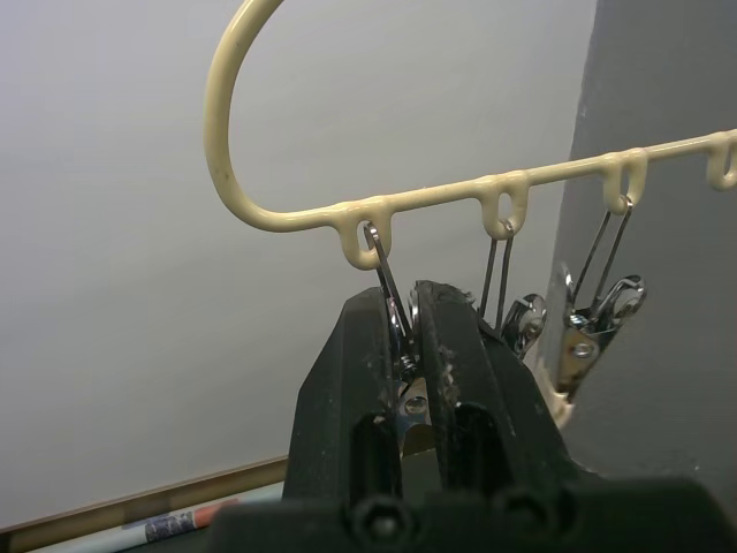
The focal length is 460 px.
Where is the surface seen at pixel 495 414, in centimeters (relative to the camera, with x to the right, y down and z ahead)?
(1.7, 2.0, 6.3)

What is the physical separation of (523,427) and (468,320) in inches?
0.90

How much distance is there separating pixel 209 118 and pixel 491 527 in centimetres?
8.8

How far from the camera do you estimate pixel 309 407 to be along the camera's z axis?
68mm

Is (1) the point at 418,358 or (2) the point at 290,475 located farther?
(1) the point at 418,358

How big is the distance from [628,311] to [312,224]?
9.7 cm

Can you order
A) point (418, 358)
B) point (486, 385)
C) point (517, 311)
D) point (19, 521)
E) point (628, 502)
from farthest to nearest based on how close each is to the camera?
point (19, 521) > point (517, 311) > point (418, 358) > point (486, 385) > point (628, 502)

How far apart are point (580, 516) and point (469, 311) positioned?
44 mm

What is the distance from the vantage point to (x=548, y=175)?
0.14m

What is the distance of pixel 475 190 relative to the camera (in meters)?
0.13

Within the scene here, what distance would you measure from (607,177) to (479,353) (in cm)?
11.5

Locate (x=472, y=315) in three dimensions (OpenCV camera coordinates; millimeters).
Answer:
(18, 8, 83)

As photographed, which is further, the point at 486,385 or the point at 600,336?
the point at 600,336

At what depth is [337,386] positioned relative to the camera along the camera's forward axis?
0.07 metres

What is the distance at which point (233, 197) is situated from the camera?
104 millimetres

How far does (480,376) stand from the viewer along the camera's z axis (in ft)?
0.23

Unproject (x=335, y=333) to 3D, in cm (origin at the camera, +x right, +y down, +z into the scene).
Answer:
(-0.7, 1.1, 8.3)

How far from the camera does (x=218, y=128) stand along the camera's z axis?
94 mm

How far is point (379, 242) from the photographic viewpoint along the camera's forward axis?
0.12 m

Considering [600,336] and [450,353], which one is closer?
[450,353]

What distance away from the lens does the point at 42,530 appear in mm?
876

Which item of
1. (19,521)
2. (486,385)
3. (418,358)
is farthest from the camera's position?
(19,521)
